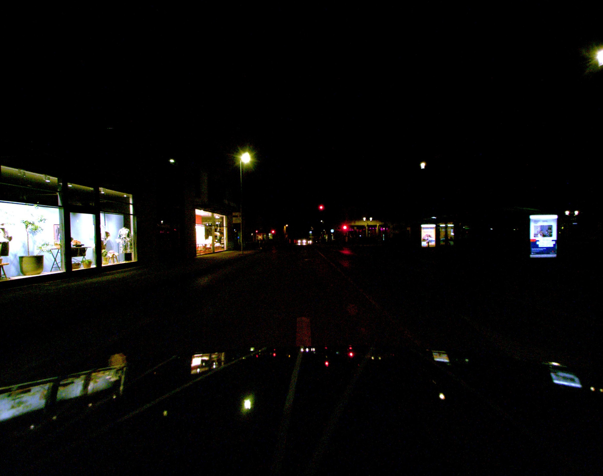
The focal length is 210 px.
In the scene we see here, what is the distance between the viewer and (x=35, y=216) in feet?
23.4

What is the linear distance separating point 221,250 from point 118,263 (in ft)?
35.3

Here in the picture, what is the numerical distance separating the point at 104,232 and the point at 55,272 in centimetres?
243

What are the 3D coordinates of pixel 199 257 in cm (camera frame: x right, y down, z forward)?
(-773, 126, 1587)

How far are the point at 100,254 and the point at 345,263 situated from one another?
449 inches

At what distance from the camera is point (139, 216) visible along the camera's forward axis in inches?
412

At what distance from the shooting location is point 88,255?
29.2 ft

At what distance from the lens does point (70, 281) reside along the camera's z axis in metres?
7.45

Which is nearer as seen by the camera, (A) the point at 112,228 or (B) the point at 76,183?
(B) the point at 76,183

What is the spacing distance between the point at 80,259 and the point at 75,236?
1.12 m

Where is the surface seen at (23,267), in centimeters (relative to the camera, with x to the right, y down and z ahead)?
(-859, 85, 652)

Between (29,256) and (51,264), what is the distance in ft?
2.28

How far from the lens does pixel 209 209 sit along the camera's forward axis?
53.6 ft

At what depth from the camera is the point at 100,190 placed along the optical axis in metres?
8.66

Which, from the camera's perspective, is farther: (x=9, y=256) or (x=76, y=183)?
(x=76, y=183)

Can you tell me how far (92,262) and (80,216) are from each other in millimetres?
2277

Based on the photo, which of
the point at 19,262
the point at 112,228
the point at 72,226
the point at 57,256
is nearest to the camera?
the point at 19,262

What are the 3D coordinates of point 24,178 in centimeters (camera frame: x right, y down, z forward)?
(-888, -196, 676)

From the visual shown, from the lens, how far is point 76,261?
8.43 metres

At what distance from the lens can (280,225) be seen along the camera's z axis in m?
58.6

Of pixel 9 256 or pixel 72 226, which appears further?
pixel 72 226

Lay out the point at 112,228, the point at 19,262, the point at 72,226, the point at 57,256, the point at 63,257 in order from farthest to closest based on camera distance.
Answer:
1. the point at 112,228
2. the point at 72,226
3. the point at 57,256
4. the point at 63,257
5. the point at 19,262

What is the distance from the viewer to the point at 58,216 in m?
7.13
